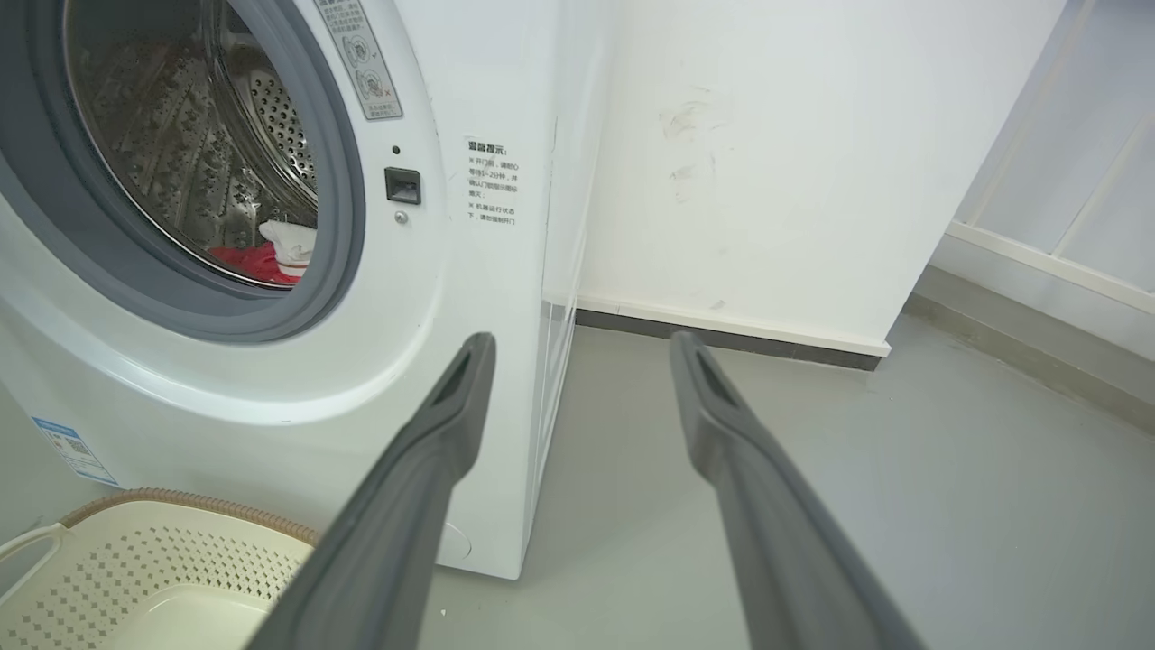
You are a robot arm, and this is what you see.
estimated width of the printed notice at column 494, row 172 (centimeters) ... 3.1
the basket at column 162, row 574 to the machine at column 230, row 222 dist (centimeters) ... 45.4
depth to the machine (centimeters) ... 62.4
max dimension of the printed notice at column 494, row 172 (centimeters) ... 4.7
